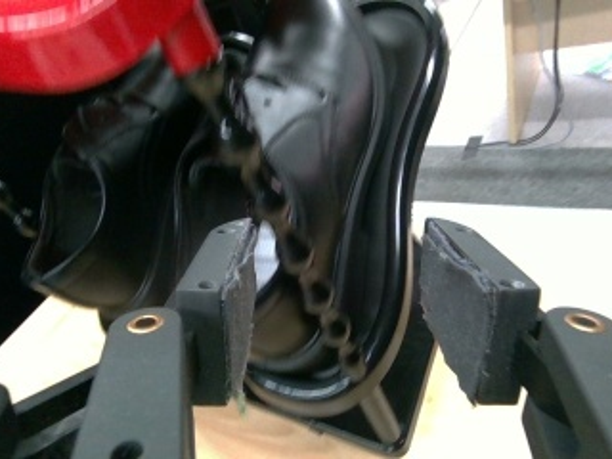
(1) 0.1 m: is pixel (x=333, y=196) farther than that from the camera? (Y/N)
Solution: Y
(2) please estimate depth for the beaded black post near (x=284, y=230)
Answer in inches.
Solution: about 6.3 in
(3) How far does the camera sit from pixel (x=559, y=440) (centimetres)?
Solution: about 6.2 cm
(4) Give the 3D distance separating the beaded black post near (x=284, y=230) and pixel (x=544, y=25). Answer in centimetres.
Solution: about 144.3 cm
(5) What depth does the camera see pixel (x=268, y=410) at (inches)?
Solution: about 13.6 in
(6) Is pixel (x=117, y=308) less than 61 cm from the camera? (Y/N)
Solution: Y
